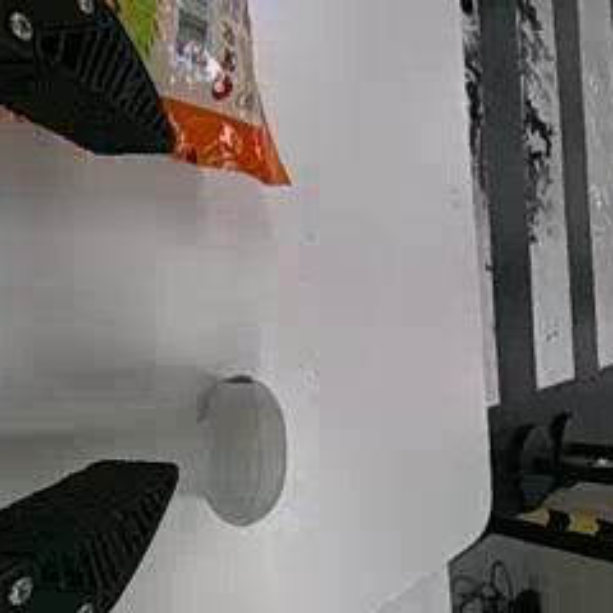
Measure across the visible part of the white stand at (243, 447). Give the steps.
Real size ≈ 7.0 cm
Edges: (239, 376), (249, 524)
Size in the image = √((249 − 239)² + (524 − 376)²) = 148 px
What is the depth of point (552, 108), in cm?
257.6
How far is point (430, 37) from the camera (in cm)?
48.6
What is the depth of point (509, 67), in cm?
226.2
